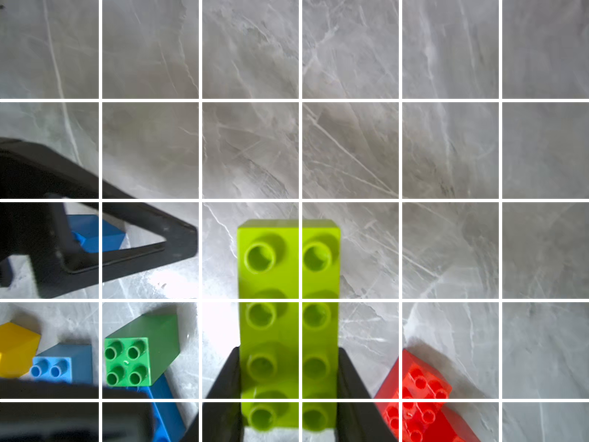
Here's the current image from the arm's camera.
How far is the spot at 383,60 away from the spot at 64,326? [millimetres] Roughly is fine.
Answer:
They're about 331 millimetres apart.
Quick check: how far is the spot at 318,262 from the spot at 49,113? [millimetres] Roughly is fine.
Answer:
They're about 265 millimetres apart.
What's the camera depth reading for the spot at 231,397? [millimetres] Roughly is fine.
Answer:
71 millimetres or so.
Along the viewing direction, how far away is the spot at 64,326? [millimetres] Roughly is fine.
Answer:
I'd estimate 207 millimetres.
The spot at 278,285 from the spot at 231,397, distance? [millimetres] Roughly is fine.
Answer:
Roughly 32 millimetres in a straight line.
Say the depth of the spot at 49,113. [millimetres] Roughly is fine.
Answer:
202 millimetres or so.
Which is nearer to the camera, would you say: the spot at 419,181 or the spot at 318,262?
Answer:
The spot at 318,262 is closer to the camera.
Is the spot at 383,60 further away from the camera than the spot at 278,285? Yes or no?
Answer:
yes
